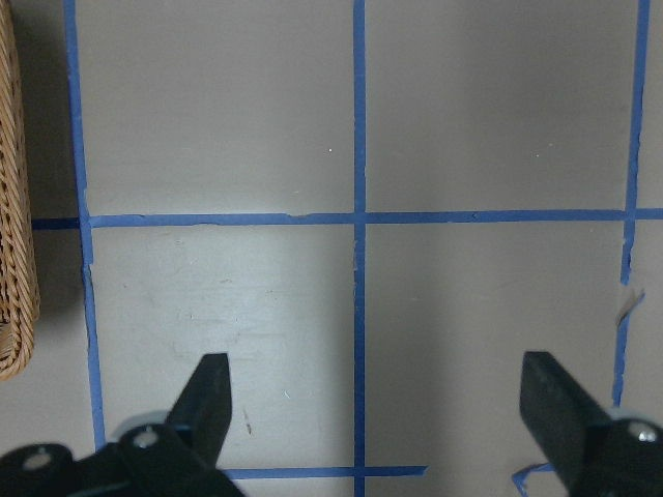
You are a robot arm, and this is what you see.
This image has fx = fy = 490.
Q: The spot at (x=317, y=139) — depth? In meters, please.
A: 0.413 meters
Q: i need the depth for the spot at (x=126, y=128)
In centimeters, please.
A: 40.9 centimeters
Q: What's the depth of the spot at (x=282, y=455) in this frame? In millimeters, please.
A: 450 millimeters
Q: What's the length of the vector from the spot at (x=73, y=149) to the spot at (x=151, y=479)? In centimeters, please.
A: 39.9 centimeters
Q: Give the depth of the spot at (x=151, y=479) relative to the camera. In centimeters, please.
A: 8.3 centimeters
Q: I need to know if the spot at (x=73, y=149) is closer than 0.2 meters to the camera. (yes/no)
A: No
